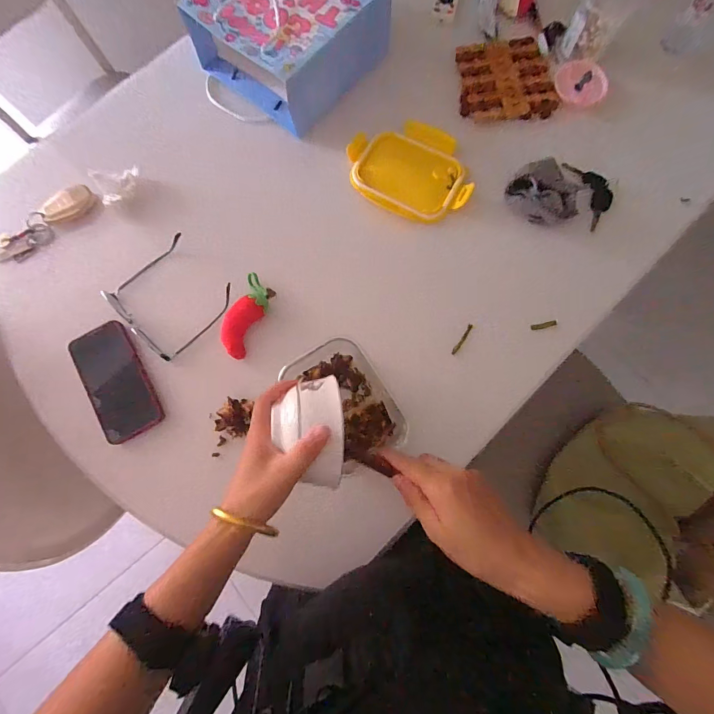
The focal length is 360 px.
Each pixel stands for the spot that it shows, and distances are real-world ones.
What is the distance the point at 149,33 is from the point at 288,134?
0.856 metres

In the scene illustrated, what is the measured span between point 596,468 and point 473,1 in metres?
0.899

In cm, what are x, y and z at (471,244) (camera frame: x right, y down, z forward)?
(18.2, -17.9, 57.2)

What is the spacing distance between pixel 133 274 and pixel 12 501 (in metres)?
0.373

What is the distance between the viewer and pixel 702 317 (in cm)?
83.7

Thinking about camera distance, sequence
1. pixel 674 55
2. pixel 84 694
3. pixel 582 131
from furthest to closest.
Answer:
1. pixel 674 55
2. pixel 582 131
3. pixel 84 694

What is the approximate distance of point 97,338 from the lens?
0.519 meters

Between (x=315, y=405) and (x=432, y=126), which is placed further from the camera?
(x=432, y=126)

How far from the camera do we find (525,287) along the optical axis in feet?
1.824

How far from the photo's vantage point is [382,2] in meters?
0.558

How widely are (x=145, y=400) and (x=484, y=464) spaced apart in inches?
27.62

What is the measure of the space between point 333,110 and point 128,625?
72.6 centimetres

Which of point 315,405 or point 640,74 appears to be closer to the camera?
point 315,405

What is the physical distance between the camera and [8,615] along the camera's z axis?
47.32 inches

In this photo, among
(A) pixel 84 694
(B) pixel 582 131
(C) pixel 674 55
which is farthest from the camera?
(C) pixel 674 55

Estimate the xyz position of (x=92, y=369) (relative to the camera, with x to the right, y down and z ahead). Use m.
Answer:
(-0.378, 0.017, 0.512)

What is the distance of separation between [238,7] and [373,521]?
82.7 cm

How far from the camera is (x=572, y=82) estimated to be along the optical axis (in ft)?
1.998

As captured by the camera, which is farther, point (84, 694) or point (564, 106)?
point (564, 106)

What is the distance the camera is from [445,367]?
0.557m

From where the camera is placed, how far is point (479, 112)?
1.969ft

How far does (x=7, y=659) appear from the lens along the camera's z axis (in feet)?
3.870

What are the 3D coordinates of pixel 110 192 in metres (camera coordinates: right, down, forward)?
(-0.392, -0.261, 0.569)
